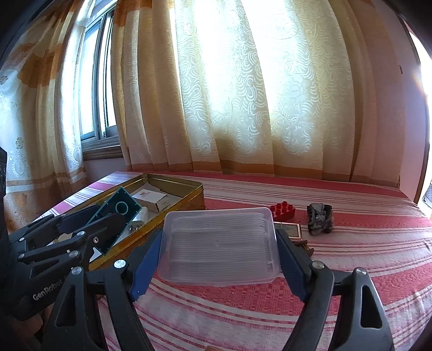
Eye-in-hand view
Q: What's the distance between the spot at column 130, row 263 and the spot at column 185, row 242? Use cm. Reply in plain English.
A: The estimated distance from the spot at column 185, row 242 to the spot at column 130, row 263 is 4.5 cm.
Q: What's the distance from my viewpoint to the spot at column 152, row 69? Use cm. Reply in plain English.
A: The z-distance from the camera to the spot at column 152, row 69 is 41.6 cm.
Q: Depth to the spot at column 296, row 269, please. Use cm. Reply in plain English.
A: From the lens, the spot at column 296, row 269 is about 7.1 cm away.
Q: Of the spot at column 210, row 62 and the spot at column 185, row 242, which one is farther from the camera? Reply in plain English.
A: From the camera's viewpoint, the farther of the spot at column 185, row 242 and the spot at column 210, row 62 is the spot at column 210, row 62.
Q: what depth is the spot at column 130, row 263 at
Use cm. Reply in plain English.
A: From the viewpoint of this photo, the spot at column 130, row 263 is 7.2 cm away.
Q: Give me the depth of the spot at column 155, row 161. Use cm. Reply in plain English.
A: Looking through the camera, the spot at column 155, row 161 is about 56.5 cm away.
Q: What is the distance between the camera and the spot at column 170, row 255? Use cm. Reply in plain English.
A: From the lens, the spot at column 170, row 255 is about 10.6 cm away.
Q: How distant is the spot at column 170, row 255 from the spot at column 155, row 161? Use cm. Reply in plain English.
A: The straight-line distance between the spot at column 155, row 161 and the spot at column 170, row 255 is 51.6 cm.
